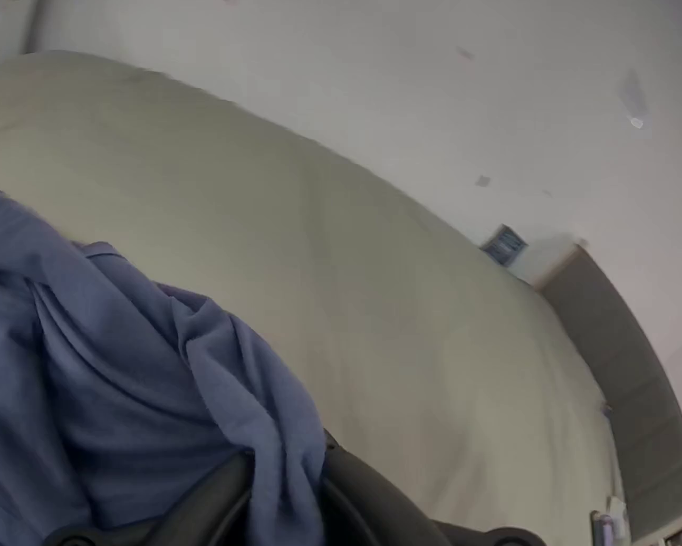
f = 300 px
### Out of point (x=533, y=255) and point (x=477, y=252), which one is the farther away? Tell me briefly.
Point (x=533, y=255) is more distant.

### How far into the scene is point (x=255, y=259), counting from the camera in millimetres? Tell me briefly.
269 millimeters from the camera.

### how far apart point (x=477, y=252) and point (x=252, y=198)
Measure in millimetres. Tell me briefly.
Around 841 millimeters, point to point.

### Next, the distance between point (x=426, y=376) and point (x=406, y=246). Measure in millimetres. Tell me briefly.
Looks like 280 millimeters.

